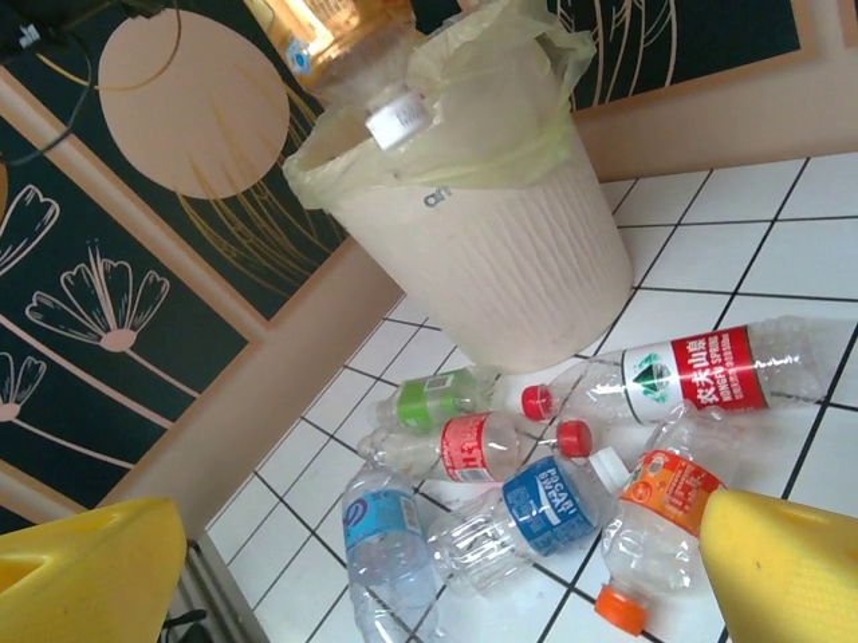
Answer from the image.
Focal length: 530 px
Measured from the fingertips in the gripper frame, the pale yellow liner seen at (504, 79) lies 5.1 cm right, 6.3 cm up and 35.1 cm forward.
